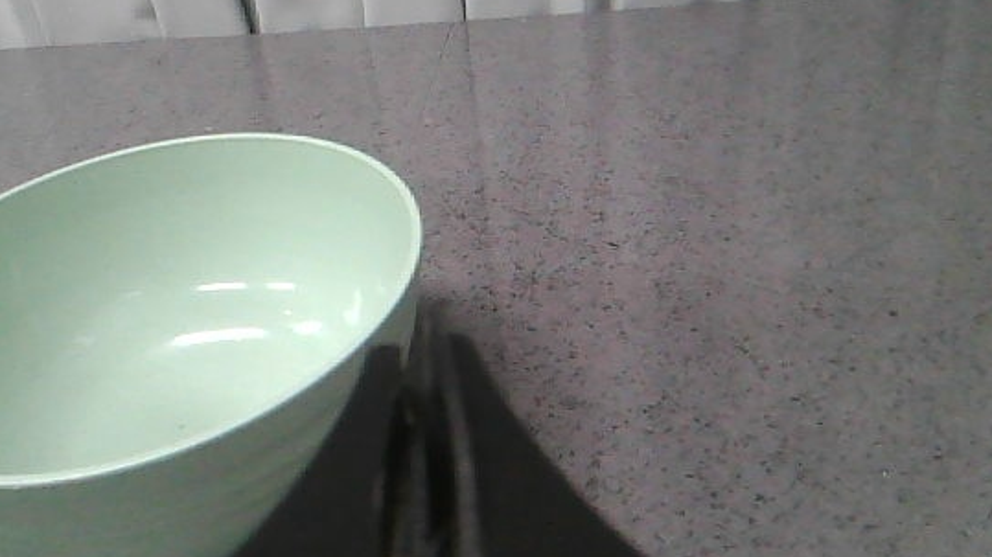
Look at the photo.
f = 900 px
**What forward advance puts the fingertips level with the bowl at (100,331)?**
Looks like 24.3 centimeters.

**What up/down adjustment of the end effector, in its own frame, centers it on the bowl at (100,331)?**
Shift 13.5 centimeters down.

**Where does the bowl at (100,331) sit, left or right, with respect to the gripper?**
Left!

